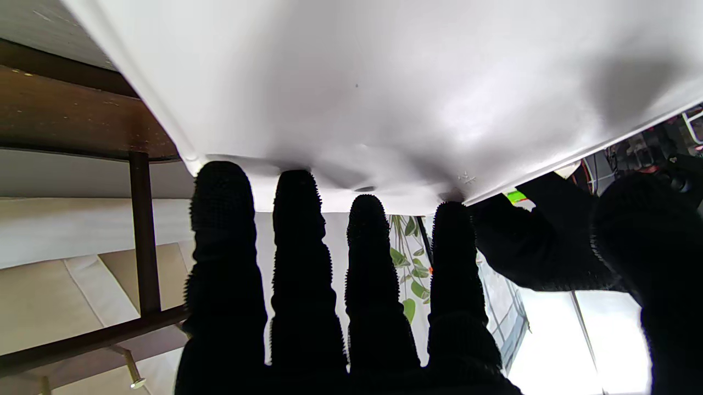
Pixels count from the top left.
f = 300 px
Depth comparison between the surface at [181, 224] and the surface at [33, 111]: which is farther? surface at [181, 224]
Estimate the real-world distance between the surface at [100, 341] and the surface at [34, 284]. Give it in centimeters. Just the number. 21.4
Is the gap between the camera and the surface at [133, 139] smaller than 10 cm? no
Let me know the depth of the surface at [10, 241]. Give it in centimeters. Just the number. 32.8
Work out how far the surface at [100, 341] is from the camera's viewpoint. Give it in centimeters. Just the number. 22.1
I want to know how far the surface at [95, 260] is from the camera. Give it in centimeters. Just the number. 38.1
